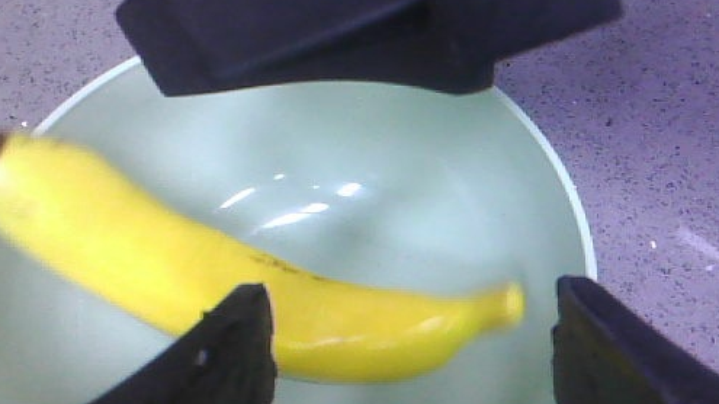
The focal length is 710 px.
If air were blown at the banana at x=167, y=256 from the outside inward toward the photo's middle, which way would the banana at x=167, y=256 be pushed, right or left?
right
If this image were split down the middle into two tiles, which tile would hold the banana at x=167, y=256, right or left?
left
